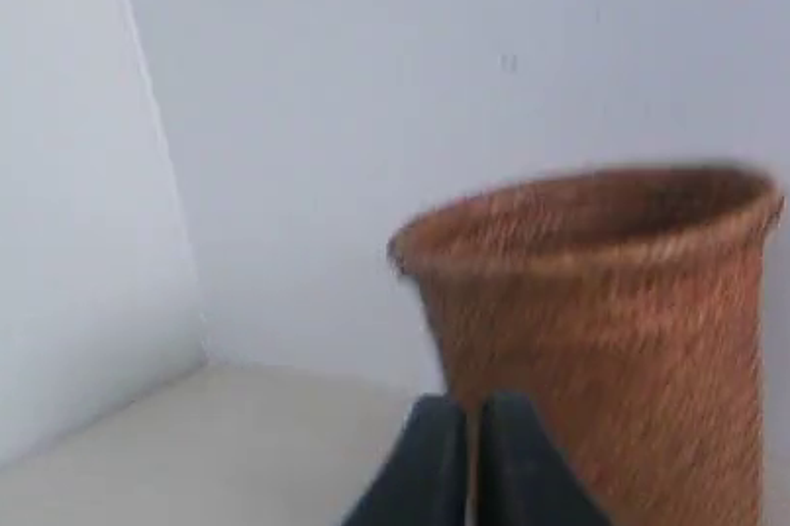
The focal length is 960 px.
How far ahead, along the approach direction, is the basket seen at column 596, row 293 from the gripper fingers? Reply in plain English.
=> Only counting the approach direction, the basket is forward of the fingertip plane by 38 centimeters.
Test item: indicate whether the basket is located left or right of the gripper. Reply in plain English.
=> In this image, the basket sits on the gripper's right.
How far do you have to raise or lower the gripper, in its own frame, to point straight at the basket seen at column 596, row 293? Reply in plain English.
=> For the arm to point straight at the basket seen at column 596, row 293, its up/down shift in the tool frame is 16 centimeters down.
